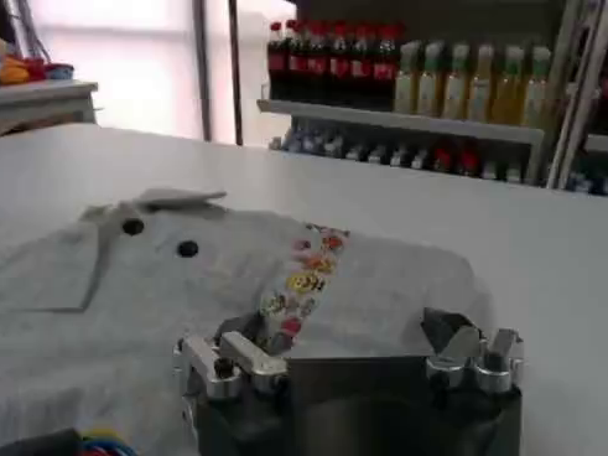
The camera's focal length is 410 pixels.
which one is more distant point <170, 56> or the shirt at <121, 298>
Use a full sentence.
Of point <170, 56> and the shirt at <121, 298>, the one farther from the camera is point <170, 56>.
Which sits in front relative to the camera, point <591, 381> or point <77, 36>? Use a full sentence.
Weighing point <591, 381> against point <77, 36> for camera distance, the nearer is point <591, 381>.
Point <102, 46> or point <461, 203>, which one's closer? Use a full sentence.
The nearer to the camera, of point <461, 203> and point <102, 46>, is point <461, 203>.
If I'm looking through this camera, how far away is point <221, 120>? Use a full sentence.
The camera's distance to point <221, 120> comes out to 2.24 m.
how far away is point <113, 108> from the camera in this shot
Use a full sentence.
The depth of point <113, 108> is 2.54 m.
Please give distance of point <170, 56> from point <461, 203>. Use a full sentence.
From point <170, 56> to point <461, 203> it is 2.21 m.
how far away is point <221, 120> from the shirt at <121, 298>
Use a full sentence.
The segment joining the shirt at <121, 298> and point <221, 120> has a length of 2.10 m.
